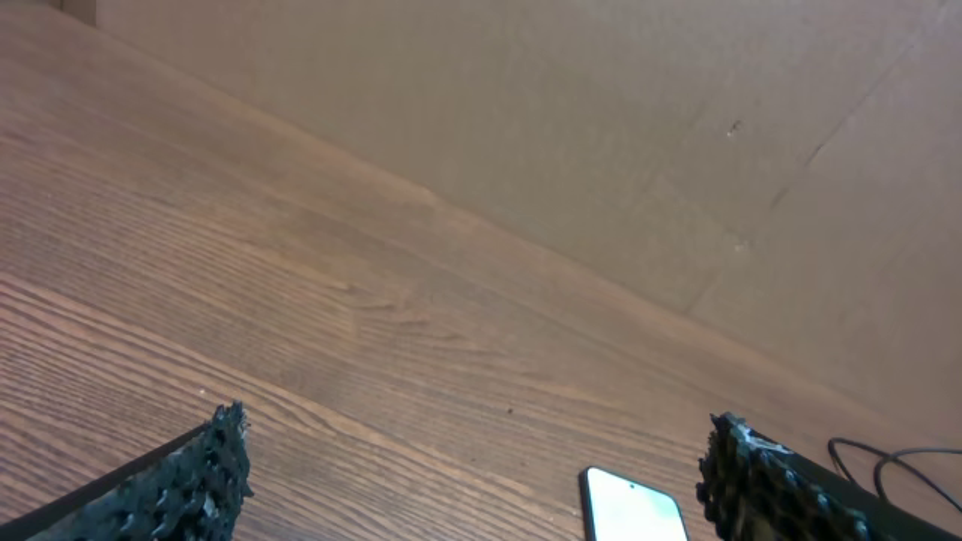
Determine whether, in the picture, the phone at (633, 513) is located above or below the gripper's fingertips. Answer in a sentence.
In the picture, the phone at (633, 513) is below the gripper's fingertips.
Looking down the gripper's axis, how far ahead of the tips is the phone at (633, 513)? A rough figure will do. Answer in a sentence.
Projected onto the approach axis, the distance from the fingertips to the phone at (633, 513) comes to 15 cm.
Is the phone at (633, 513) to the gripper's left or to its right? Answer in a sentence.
To line up with the phone at (633, 513), the gripper must shift right.
